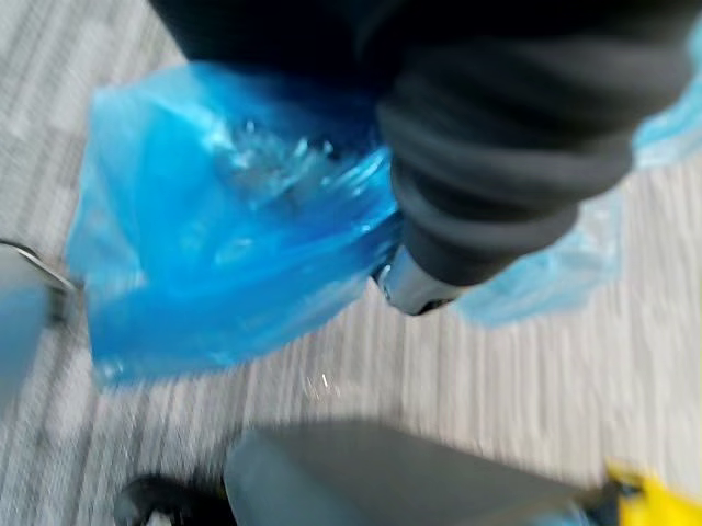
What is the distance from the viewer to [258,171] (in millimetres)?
106

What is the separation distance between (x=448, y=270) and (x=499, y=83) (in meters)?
0.038

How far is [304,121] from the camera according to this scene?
10.1 cm

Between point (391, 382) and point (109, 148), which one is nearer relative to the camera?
point (109, 148)

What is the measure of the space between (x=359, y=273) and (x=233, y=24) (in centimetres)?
7.1

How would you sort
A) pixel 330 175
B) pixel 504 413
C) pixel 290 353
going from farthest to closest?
1. pixel 504 413
2. pixel 290 353
3. pixel 330 175

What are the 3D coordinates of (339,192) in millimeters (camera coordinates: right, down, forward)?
(-7, -26, 106)

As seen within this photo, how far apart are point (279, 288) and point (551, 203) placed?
0.081m

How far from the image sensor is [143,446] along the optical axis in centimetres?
45.7

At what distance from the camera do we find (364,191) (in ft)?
0.347

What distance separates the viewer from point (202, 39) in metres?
0.083

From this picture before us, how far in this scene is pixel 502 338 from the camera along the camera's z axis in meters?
0.826

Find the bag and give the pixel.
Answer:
[219, 242]

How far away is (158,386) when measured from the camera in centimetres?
46.9

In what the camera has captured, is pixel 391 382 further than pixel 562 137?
Yes

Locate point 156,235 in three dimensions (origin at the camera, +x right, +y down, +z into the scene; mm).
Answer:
(-71, -13, 116)

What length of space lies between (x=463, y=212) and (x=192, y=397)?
53.5cm

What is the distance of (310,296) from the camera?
108 millimetres
